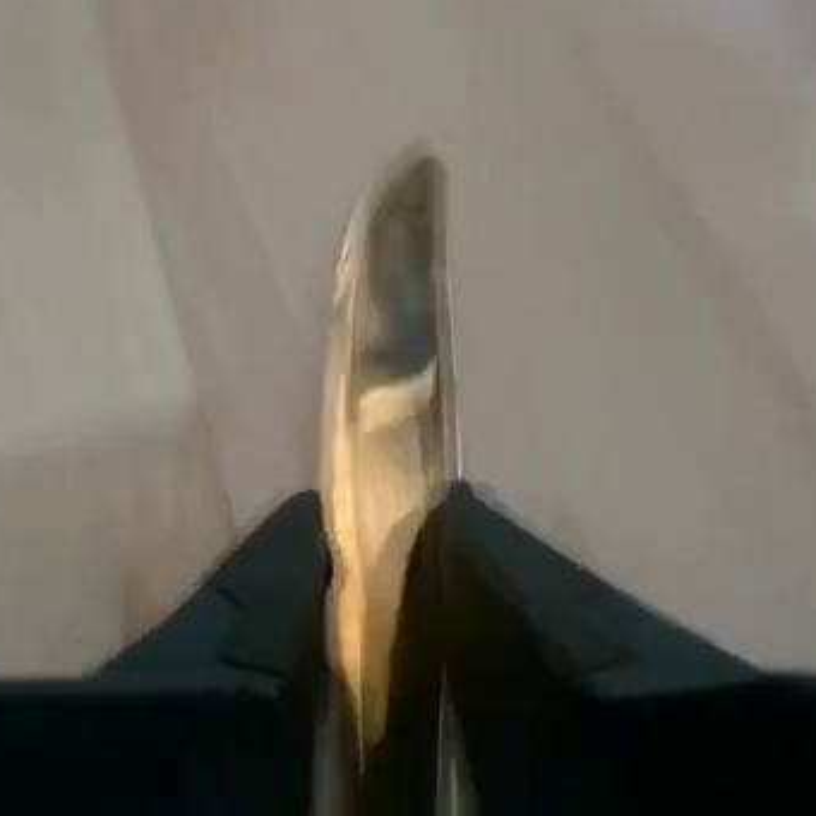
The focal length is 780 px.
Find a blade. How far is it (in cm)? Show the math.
Location: (390, 423)
Endpoints: (322, 460), (454, 460)
Apparent size = 454 - 322 = 132 px
Real size: about 1.8 cm
Depth = focal length * real size / apparent size = 780 * 1.8 / 132 = 10.6 cm
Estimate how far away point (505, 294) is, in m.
0.119
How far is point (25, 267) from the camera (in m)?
0.116
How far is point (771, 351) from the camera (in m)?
0.118
